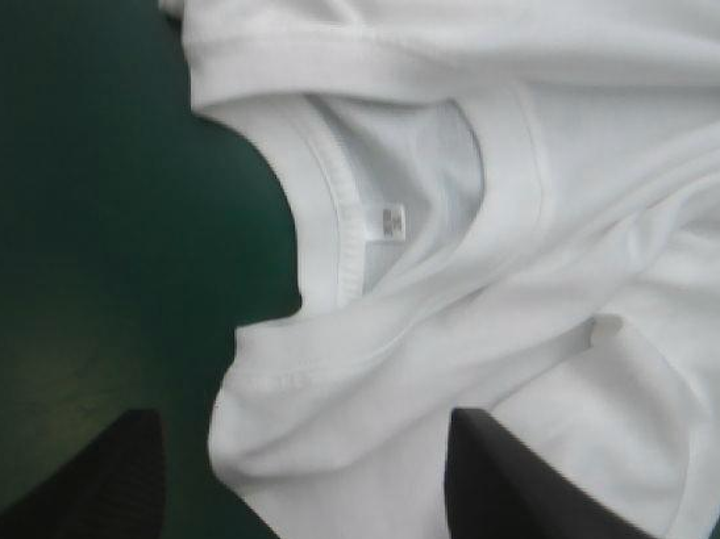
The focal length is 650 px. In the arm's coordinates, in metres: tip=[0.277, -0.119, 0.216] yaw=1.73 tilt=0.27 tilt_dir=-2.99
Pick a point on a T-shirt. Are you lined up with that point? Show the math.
T-shirt: at (500, 170)
Going straight down, the gripper lands at: (306, 336)
Offset right in the picture ≈ 0.074 m
Offset up in the picture ≈ 0.060 m
Picture right, in the arm's axes = (cos(yaw), sin(yaw)) = (cos(1.73), sin(1.73)) = (-0.159, 0.987)
Picture up, in the arm's axes = (-sin(yaw), cos(yaw)) = (-0.987, -0.159)
Move = offset right × picture right + offset up × picture up = 0.074 × (-0.159, 0.987) + 0.060 × (-0.987, -0.159) = (-0.071, 0.063) m
Goal = tip + move = (0.277, -0.119) + (-0.071, 0.063) = (0.206, -0.056) m
Distance to move = √((-0.071)² + 0.063²) = 0.095 m
Lined up (within 0.02 m)? 0.095 ≥ 0.02, so no
